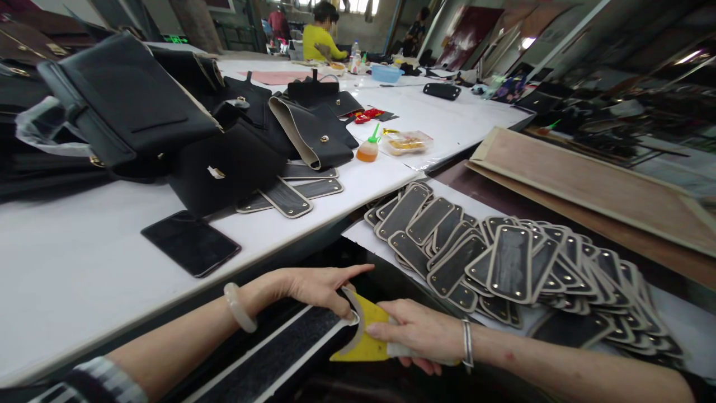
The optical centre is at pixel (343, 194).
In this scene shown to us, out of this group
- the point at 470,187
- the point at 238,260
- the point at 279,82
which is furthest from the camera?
the point at 279,82

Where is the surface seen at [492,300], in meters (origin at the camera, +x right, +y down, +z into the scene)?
(0.325, 0.307, 0.379)

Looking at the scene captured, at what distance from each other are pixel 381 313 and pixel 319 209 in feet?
0.816

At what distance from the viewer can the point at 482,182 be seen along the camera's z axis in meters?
0.684

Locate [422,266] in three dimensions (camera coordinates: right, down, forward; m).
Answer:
(0.181, 0.219, 0.398)

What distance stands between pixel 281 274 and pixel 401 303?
0.549 feet

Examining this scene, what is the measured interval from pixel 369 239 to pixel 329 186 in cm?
20.4

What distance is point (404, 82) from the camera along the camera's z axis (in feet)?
4.441

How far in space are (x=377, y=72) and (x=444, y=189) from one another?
54.07 inches

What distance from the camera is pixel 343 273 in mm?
263

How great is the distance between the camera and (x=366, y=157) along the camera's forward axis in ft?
1.740

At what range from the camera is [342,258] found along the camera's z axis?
3.336 feet

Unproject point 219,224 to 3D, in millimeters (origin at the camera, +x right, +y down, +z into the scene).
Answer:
(-235, 75, 327)

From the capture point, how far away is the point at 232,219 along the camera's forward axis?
335mm

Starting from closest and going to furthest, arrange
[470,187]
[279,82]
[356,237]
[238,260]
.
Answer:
[238,260], [356,237], [470,187], [279,82]

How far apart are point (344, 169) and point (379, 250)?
299 mm

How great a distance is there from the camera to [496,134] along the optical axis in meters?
0.846

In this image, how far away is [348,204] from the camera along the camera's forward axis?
1.358ft

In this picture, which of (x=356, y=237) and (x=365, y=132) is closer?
(x=356, y=237)

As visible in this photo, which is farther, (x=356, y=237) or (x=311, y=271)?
(x=356, y=237)

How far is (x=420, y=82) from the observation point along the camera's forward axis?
4.763ft

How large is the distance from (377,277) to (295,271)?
0.703 m
